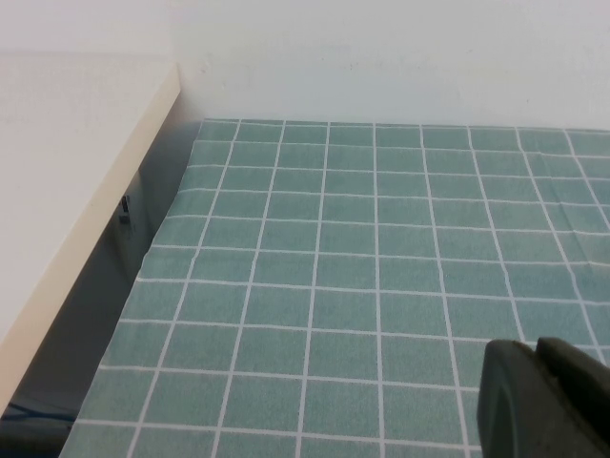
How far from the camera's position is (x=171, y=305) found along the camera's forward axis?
1.370 ft

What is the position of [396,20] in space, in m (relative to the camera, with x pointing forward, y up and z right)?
(0.553, 0.204, 0.085)

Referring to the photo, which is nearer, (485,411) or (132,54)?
(485,411)

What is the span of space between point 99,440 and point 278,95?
0.394 meters

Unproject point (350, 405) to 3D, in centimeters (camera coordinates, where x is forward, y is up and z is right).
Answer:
(35.5, -10.4, 2.7)

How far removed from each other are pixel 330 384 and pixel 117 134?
0.273 m

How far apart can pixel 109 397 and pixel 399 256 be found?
0.234 meters

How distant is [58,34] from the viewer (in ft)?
1.944

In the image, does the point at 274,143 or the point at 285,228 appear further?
the point at 274,143

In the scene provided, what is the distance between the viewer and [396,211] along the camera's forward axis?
0.503 m

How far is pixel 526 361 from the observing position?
0.102 metres

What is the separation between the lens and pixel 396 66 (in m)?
0.581

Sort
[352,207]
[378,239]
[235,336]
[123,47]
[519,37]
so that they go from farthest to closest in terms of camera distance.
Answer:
[123,47] > [519,37] > [352,207] > [378,239] > [235,336]

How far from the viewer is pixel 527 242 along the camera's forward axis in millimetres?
467

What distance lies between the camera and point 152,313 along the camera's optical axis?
1.350ft

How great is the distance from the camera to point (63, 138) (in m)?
0.477

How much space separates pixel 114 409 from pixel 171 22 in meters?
0.386

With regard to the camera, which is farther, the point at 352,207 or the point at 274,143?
the point at 274,143

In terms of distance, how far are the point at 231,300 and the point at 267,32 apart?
11.35 inches

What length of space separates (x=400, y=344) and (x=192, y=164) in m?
0.285

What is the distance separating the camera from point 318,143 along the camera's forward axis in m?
0.591

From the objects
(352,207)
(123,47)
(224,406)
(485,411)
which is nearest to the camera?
(485,411)

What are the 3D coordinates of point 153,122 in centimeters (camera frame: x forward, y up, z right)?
(54.0, 10.5, -14.1)
